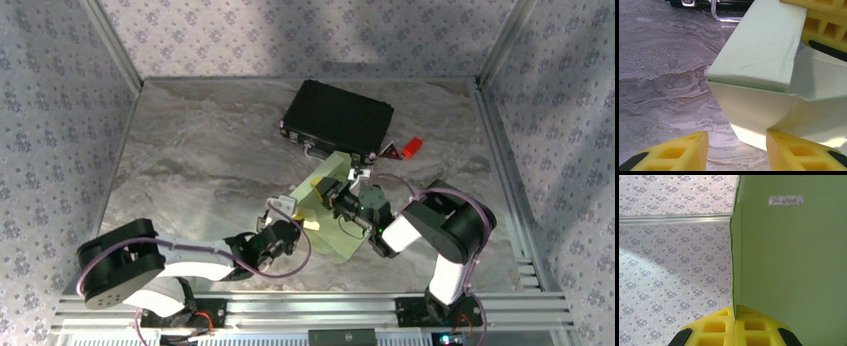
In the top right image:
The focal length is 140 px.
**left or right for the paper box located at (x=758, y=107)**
Right, no doubt.

